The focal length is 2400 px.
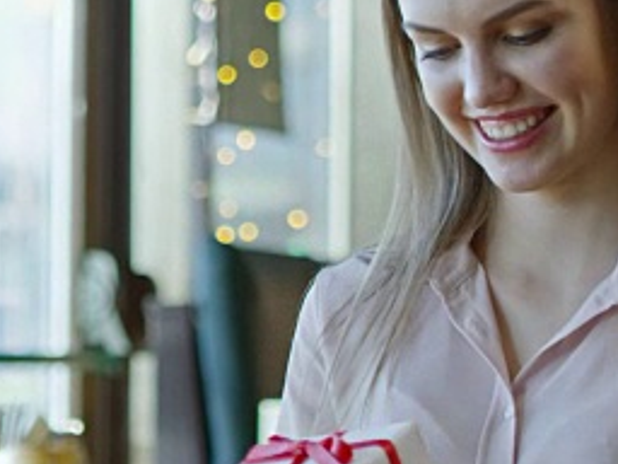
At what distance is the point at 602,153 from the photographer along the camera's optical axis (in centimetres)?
178

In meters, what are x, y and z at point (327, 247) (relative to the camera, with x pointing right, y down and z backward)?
(0.04, 0.04, -5.86)

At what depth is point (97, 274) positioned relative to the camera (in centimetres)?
499

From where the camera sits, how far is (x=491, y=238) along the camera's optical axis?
1.86 metres

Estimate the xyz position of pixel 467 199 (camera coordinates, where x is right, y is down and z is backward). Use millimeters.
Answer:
(122, -25, -1860)

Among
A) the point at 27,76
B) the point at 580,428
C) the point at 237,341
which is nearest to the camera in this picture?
the point at 580,428

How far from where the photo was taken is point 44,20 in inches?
213

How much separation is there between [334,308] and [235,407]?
1.64 m

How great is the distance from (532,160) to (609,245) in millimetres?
116

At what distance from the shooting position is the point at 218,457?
352 cm

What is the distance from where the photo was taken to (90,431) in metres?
5.54

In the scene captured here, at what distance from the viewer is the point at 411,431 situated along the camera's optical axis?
1.53 metres

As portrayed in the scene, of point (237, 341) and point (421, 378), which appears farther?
point (237, 341)

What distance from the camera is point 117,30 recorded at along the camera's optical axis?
5.58 metres

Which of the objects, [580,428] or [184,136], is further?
[184,136]

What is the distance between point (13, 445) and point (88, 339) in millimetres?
1123

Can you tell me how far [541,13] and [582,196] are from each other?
17 centimetres

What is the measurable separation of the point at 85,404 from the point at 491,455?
3856mm

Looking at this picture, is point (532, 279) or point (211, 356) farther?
point (211, 356)

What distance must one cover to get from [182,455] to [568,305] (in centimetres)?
191

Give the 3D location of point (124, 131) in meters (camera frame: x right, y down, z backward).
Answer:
(-0.43, -0.23, -5.61)

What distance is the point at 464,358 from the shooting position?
1.78 metres

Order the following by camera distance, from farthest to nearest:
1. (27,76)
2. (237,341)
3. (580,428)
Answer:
(27,76) → (237,341) → (580,428)
